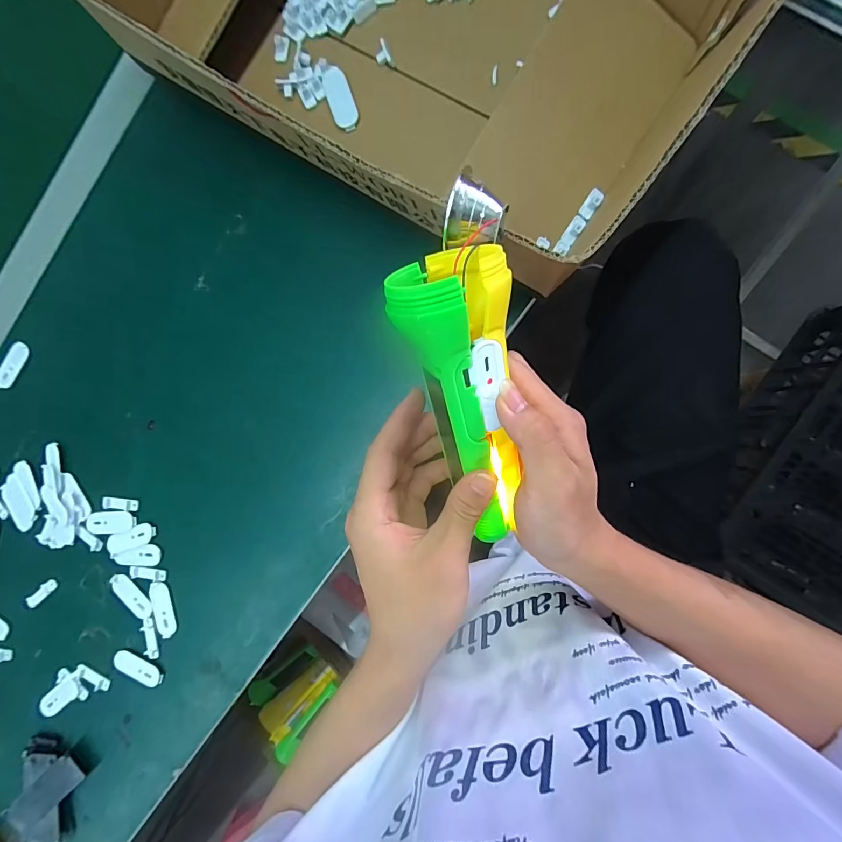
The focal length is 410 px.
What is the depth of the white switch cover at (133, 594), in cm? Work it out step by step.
Edge pixels: (113, 575), (149, 617)
True size ≈ 5.0 cm
Size in pixels = √((149 - 113)² + (617 - 575)²) = 55 px
Depth = focal length × true size / size in pixels = 410 × 5.0 / 55 = 37.3 cm
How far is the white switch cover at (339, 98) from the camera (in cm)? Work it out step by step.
Edge pixels: (327, 64), (351, 131)
True size ≈ 5.7 cm
Size in pixels = √((351 - 327)² + (131 - 64)²) = 71 px
Depth = focal length × true size / size in pixels = 410 × 5.7 / 71 = 32.9 cm
